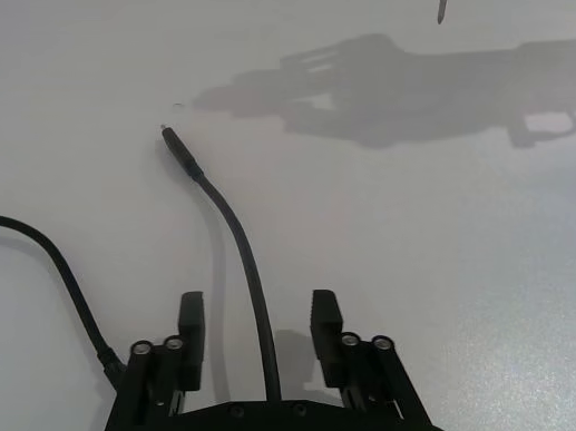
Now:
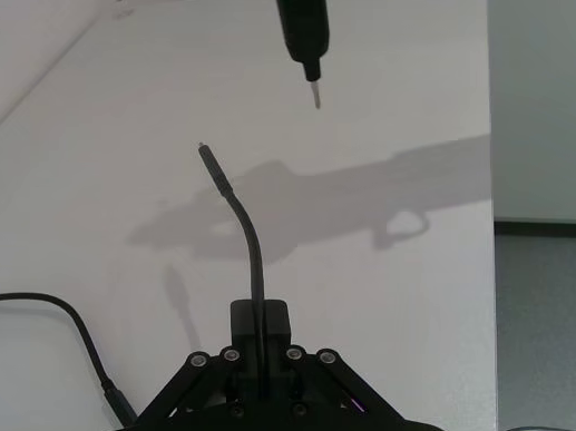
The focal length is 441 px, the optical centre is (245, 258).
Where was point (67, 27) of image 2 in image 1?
out of view
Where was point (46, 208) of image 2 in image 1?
[11, 103]
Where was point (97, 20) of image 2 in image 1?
out of view
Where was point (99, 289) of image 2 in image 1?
[89, 214]
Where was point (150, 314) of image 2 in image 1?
[164, 255]
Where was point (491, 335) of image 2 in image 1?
out of view
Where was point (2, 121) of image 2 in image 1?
out of view
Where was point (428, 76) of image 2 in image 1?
out of view
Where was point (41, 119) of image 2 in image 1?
out of view
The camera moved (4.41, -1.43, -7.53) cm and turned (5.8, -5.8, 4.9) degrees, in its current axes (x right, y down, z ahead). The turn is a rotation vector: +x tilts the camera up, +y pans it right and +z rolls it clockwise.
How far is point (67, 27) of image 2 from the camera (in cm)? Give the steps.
Same point in image 1: out of view, so can't triangulate
Estimated depth ≈ 59.5 cm
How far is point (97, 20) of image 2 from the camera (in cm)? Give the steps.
Same point in image 1: out of view, so can't triangulate
Estimated depth ≈ 63.5 cm
